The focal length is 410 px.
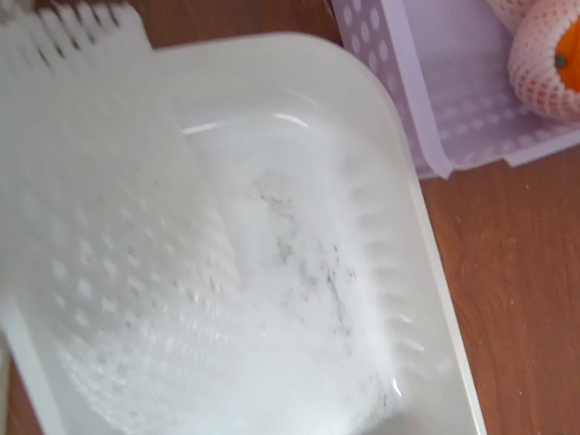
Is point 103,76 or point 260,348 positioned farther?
point 260,348

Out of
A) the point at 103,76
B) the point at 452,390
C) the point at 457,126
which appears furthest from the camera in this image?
the point at 457,126

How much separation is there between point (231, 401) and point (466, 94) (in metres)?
0.231

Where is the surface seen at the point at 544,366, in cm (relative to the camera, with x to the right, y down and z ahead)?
(19.2, 10.6, 28.1)

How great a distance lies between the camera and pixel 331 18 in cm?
25.2

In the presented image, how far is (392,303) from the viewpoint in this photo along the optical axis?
0.783 ft

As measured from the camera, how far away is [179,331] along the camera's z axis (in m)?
0.183

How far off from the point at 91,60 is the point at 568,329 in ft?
1.101

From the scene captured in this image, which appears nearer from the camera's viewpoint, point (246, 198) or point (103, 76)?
point (103, 76)

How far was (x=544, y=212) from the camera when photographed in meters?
0.285

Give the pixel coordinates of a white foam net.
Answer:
(99,198)

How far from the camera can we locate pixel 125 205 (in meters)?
0.159

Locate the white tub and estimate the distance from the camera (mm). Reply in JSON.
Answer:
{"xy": [459, 353], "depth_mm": 193}

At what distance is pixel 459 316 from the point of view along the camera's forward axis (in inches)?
10.48

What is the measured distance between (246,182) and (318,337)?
0.092m

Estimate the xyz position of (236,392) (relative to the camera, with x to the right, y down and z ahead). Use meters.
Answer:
(-0.026, 0.089, 0.234)

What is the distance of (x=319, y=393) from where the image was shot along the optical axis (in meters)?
0.243

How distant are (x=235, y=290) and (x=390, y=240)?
83mm

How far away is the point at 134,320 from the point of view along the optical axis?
0.171 meters
